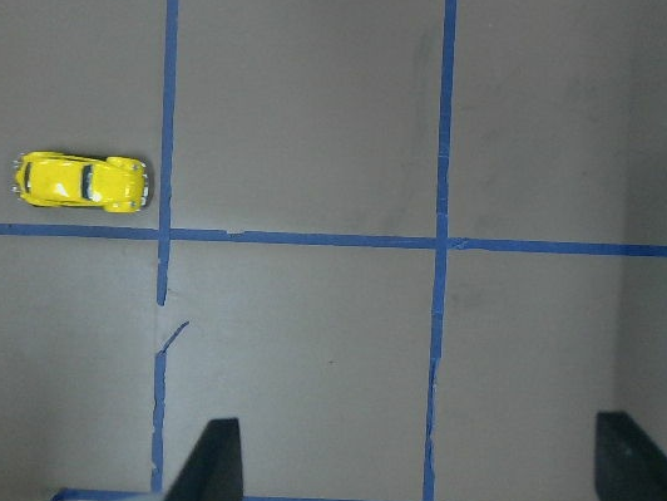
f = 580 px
**How wide must the gripper open to fit around the yellow beetle car? In meters, please.**
0.043 m

**What length does the yellow beetle car have? In meters, please.**
0.113 m

**Camera distance of the yellow beetle car? In meters, please.**
0.491 m

